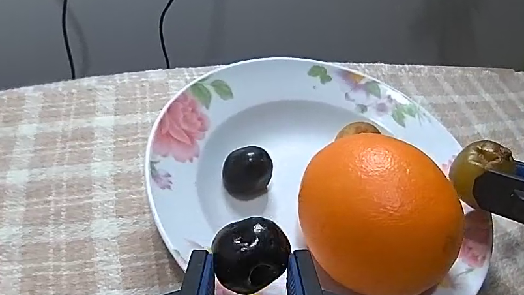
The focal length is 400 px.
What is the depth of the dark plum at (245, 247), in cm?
12.8
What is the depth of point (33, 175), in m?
0.20
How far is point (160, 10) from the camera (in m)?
0.42
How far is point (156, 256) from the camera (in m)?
0.18
